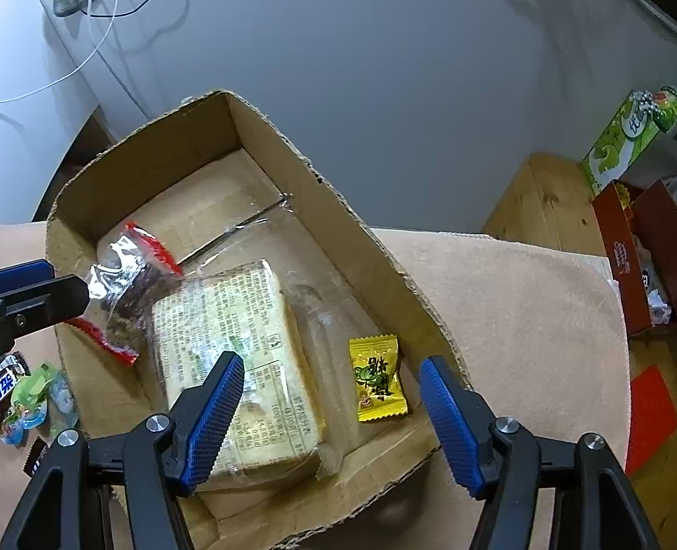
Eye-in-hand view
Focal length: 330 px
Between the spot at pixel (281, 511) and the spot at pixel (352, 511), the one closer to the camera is the spot at pixel (352, 511).
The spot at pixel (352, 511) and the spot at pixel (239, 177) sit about 22.6 cm from each other.
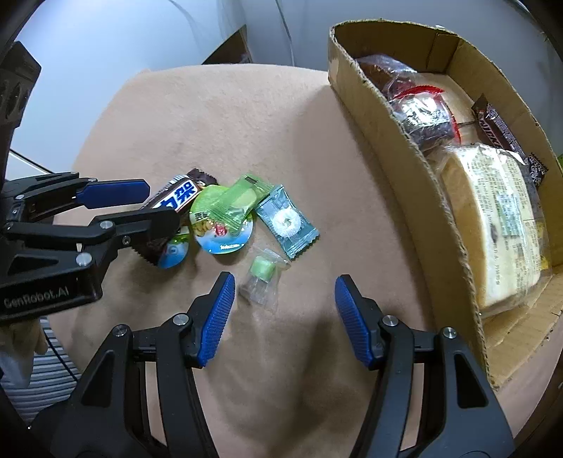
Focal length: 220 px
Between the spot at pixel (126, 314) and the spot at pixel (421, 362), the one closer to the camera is the spot at pixel (421, 362).
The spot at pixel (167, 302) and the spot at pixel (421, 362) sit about 15.6 cm from each other.
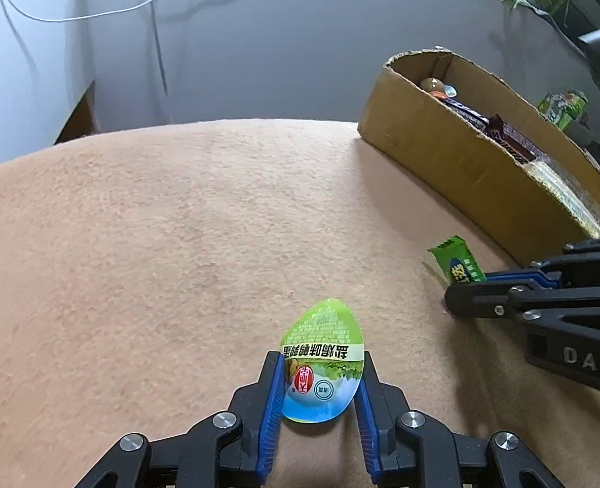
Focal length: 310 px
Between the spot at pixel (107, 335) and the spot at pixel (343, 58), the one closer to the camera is the spot at pixel (107, 335).
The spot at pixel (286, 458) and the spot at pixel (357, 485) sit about 3.3 cm from each other.
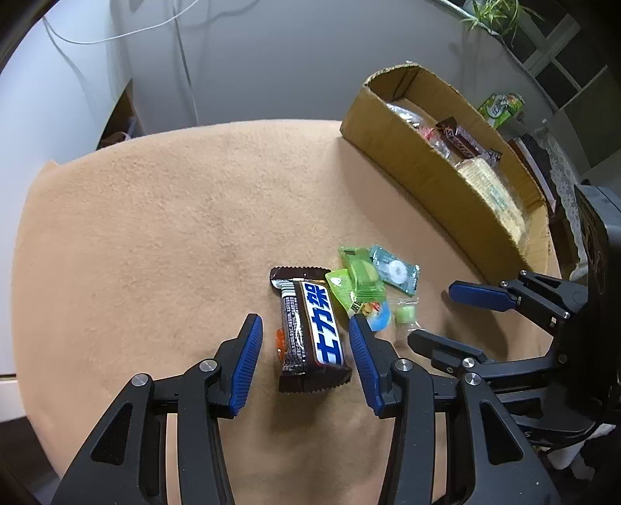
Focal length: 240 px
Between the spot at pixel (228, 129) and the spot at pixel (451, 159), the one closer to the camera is the spot at pixel (228, 129).
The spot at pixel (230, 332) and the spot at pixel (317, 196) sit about 11.6 cm from each other.
